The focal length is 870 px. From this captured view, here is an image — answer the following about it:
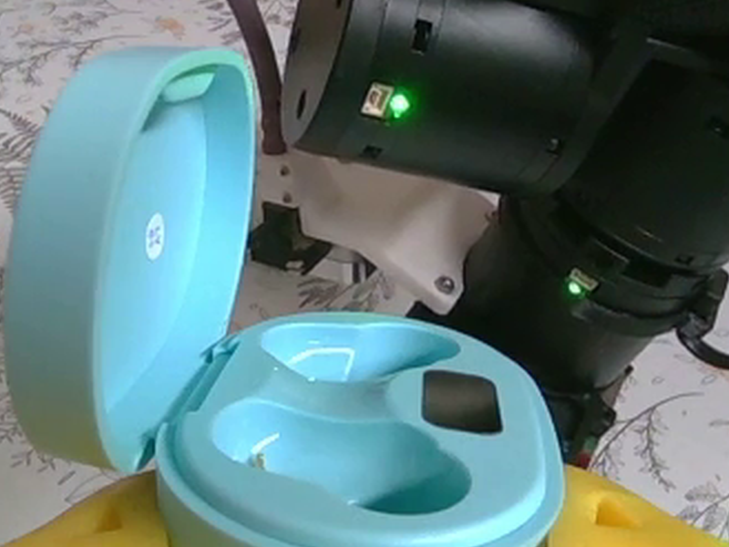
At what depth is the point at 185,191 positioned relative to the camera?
4.11 inches

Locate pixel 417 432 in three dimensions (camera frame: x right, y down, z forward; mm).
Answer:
(5, 16, 87)

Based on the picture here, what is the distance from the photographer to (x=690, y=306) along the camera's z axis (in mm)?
233

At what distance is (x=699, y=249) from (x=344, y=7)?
10.5 cm

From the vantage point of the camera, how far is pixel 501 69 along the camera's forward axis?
16.8cm

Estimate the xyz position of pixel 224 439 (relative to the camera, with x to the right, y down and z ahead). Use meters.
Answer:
(-0.014, 0.016, 0.085)

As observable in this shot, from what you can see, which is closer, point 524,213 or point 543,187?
point 543,187

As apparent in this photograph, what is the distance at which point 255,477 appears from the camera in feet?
0.253

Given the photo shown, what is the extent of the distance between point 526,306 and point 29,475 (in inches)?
8.16

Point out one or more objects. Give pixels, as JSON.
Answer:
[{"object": "light-blue charging case", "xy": [355, 508]}]

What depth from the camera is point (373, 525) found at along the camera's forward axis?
0.234ft

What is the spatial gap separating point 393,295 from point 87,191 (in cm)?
36.1

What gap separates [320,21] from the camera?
17.8cm

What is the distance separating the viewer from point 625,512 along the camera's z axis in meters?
0.082

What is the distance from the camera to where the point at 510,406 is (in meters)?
0.094

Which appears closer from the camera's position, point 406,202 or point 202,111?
point 202,111

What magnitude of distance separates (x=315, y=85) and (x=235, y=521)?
0.116 meters

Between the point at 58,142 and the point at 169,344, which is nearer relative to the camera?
the point at 58,142
